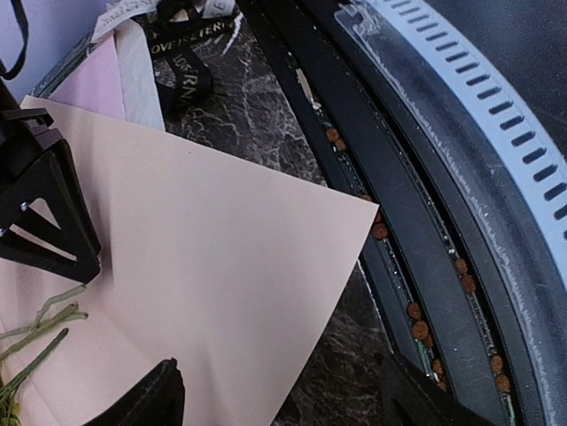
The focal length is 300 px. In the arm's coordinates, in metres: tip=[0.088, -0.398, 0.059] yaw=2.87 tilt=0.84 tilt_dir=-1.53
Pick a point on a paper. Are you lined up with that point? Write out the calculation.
Paper: pixel (91, 88)
Where the gripper would land, going straight down: (313, 360)
Error right in the picture: about -0.228 m
Error up in the picture: about 0.251 m
Picture right, in the arm's axes = (cos(yaw), sin(yaw)) = (cos(2.87), sin(2.87)) = (-0.963, 0.268)
Picture up, in the arm's axes = (-sin(yaw), cos(yaw)) = (-0.268, -0.963)
Move = error right * picture right + error up * picture up = -0.228 * (-0.963, 0.268) + 0.251 * (-0.268, -0.963) = (0.152, -0.303) m
New position = tip + move = (0.088, -0.398) + (0.152, -0.303) = (0.240, -0.701) m
Distance to move = sqrt(0.152^2 + (-0.303)^2) = 0.339 m
Lined up (within 0.02 m)? 0.339 >= 0.02, so no
